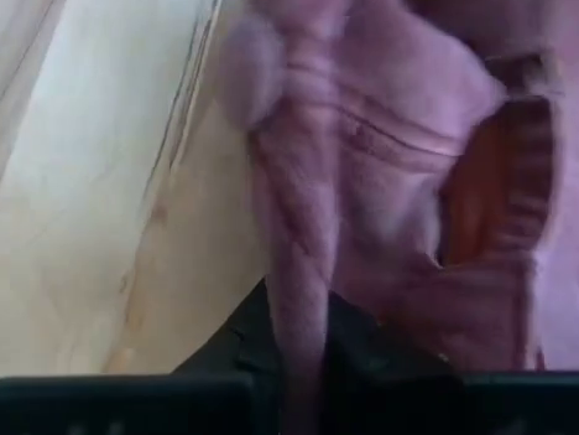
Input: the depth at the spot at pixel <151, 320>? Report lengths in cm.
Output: ~10.9 centimeters.
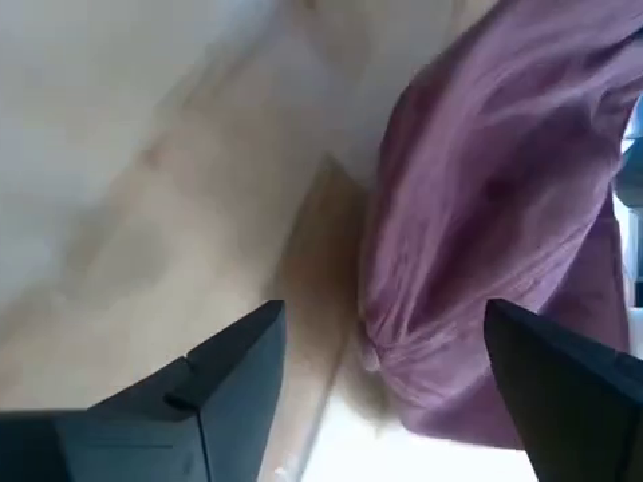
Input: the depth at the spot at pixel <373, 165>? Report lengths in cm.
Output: ~18.2 centimeters.
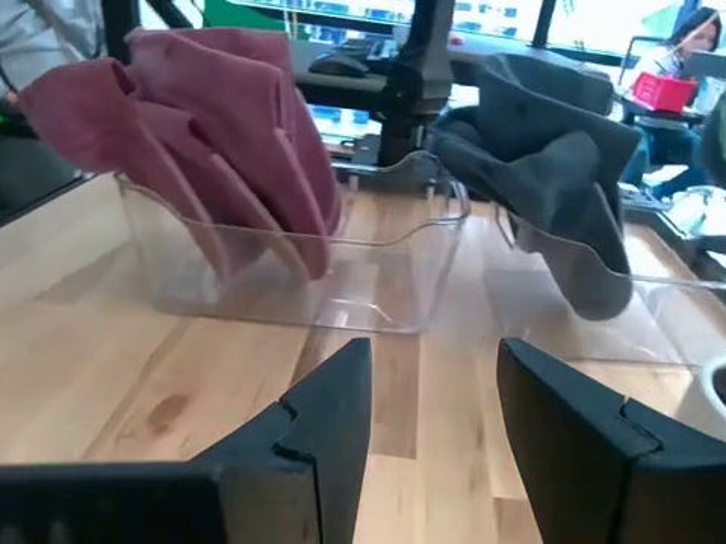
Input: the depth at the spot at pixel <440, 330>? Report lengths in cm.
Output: ~40.5 centimeters.
